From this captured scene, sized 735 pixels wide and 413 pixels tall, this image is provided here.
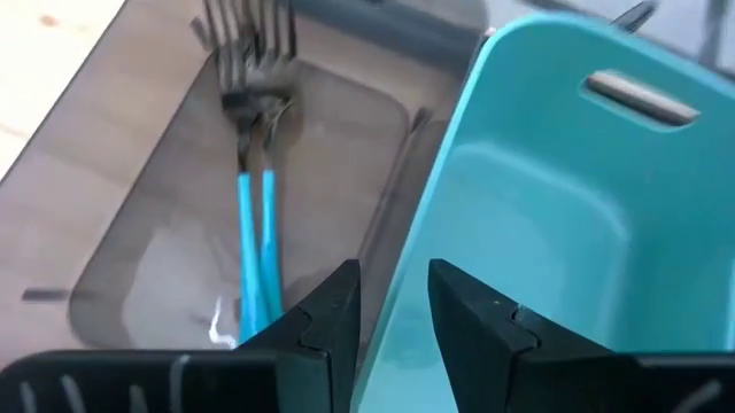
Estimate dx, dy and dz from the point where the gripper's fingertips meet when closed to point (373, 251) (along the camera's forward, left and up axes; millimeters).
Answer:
(80, 6, -3)

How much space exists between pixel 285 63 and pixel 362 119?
0.050 meters

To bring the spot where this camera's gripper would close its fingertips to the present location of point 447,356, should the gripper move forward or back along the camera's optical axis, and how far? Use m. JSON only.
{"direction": "back", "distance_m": 0.019}

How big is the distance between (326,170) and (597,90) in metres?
0.128

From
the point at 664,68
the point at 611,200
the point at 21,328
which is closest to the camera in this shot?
the point at 664,68

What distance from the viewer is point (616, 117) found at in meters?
0.159

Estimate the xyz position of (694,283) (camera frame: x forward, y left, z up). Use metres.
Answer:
(0.164, -0.147, -0.033)

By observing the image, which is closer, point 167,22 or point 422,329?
point 422,329

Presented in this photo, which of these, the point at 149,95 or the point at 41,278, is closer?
the point at 41,278

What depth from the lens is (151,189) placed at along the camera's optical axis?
7.39 inches

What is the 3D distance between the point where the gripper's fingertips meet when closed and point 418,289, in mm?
80

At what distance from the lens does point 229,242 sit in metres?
0.185

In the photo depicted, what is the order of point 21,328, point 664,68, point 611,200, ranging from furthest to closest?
point 611,200
point 21,328
point 664,68

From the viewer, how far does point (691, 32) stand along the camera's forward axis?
23.1 centimetres

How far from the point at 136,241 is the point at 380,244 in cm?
12.1

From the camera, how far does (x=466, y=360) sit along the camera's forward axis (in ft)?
0.258

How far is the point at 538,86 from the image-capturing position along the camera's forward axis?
0.157m

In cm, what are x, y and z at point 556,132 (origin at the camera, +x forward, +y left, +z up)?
(18.0, -9.3, 3.7)

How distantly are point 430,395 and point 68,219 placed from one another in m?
0.195

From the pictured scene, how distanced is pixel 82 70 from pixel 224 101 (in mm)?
88

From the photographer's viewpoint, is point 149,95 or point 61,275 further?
point 149,95

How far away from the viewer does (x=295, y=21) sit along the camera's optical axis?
21.4cm

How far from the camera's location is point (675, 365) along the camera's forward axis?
1.39 inches

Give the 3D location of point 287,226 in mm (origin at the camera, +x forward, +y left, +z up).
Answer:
(189, 39, -9)

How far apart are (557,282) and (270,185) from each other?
0.510 ft

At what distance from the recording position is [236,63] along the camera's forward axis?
0.610 feet

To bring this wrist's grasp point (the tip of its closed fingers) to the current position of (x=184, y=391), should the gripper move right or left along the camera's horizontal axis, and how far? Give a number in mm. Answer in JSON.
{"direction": "left", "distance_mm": 28}
